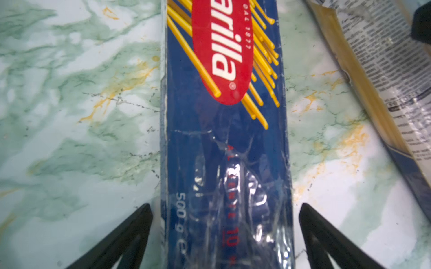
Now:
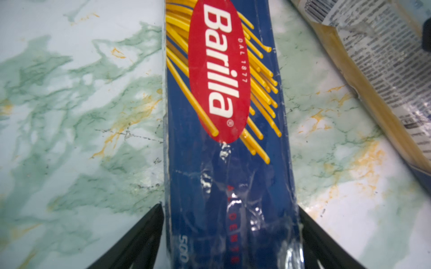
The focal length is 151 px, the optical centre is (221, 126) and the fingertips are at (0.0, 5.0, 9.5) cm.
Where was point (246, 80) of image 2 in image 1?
[249, 46]
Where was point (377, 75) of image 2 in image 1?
[369, 59]
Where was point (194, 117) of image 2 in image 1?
[196, 77]
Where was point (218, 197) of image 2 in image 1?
[218, 155]
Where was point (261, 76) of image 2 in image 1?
[263, 46]
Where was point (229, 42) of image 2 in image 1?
[235, 6]
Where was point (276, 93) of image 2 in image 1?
[276, 65]
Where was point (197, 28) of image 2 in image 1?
out of view
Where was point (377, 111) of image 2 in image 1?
[365, 95]
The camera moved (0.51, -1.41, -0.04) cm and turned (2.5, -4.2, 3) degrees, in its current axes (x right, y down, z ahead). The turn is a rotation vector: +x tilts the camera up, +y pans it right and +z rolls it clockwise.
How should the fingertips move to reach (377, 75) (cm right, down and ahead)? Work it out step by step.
Same point in image 1: (369, 59)
Lens distortion: small
With the camera's turn undone = (369, 59) rotated by (-2.5, 4.2, -3) degrees = (385, 54)
Disparity in y = 54 − 75 = -21 px
Pixels from centre = 54 − 126 = -72 px
Depth = (focal length × move down − pixels from centre × move ahead) / disparity = (151 × (-1.41) − (-72) × (-0.04)) / (-21) = (-212.91 − 2.88) / (-21) = -215.79 / (-21) = 10.3 cm
Right of the camera ≈ 10.6 cm
Down from the camera ≈ -3.3 cm
From the fingertips = (right, down, depth) − fingertips = (10.6, -3.3, 10.3) − (0.0, 5.0, 9.5) = (10.6, -8.3, 0.8) cm
If I closed now, would that point be between the fingertips? no
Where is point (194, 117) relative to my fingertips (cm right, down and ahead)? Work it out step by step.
Same point in image 1: (196, 77)
Lens distortion: small
With the camera's turn undone = (196, 77) rotated by (-2.5, 4.2, -3) degrees = (205, 86)
Disparity in y = 86 − 117 = -31 px
Pixels from centre = 86 − 126 = -40 px
Depth = (focal length × move down − pixels from centre × move ahead) / disparity = (151 × (-1.41) − (-40) × (-0.04)) / (-31) = (-212.91 − 1.6) / (-31) = -214.51 / (-31) = 6.9 cm
Right of the camera = (x − centre x) × depth / focal length = (194 − 221) × 6.9 / 151 = -1.2 cm
Down from the camera = (y − centre y) × depth / focal length = (117 − 126) × 6.9 / 151 = -0.4 cm
From the fingertips = (right, down, depth) − fingertips = (-1.2, -0.4, 6.9) − (0.0, 5.0, 9.5) = (-1.2, -5.4, -2.6) cm
If I closed now, would that point be between the fingertips? no
